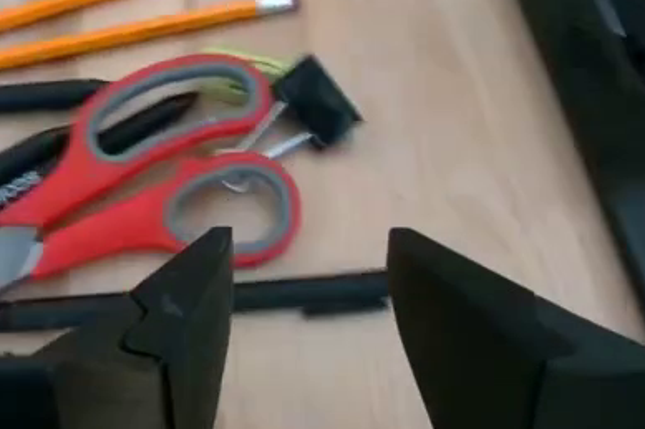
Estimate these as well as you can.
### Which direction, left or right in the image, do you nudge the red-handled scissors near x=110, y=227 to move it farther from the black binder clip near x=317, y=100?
left

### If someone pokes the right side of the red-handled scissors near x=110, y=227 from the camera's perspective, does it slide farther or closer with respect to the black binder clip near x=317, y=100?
farther

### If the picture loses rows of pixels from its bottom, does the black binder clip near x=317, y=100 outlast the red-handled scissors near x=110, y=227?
yes

